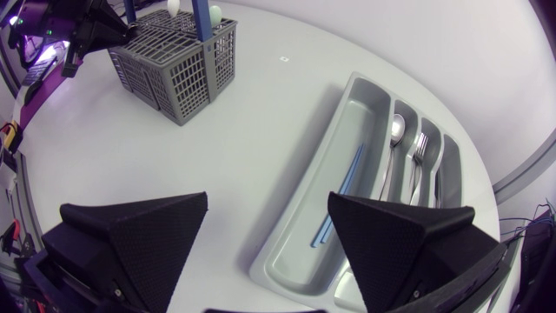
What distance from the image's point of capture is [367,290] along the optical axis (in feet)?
0.186

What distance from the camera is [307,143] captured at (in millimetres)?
293

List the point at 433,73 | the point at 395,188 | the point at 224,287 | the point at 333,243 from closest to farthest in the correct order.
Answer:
the point at 224,287
the point at 333,243
the point at 395,188
the point at 433,73

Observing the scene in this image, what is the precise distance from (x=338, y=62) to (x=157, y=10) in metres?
0.431

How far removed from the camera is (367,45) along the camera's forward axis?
508 mm

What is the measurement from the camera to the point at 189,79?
0.236 meters

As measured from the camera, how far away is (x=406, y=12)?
35.6cm

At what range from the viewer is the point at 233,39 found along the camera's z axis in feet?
0.887

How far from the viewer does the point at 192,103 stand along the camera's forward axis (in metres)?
0.272

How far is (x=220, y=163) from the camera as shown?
0.260 meters

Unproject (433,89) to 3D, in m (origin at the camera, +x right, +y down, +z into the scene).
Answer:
(0.533, -0.185, 0.463)

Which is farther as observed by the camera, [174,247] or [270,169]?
[270,169]

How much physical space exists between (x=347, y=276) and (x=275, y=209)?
129 mm

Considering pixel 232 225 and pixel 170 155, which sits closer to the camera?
pixel 232 225

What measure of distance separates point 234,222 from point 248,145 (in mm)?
110

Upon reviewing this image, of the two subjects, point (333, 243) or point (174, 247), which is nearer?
point (174, 247)

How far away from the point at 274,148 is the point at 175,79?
16.5cm

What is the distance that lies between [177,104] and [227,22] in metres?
0.144

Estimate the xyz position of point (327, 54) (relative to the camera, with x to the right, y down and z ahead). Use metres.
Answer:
(0.144, -0.233, 0.448)

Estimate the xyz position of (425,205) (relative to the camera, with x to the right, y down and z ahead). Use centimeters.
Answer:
(24.7, 9.4, 23.2)

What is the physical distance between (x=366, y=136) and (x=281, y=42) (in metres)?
0.318

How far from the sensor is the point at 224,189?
0.242 metres

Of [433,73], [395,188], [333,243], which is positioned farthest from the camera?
[433,73]
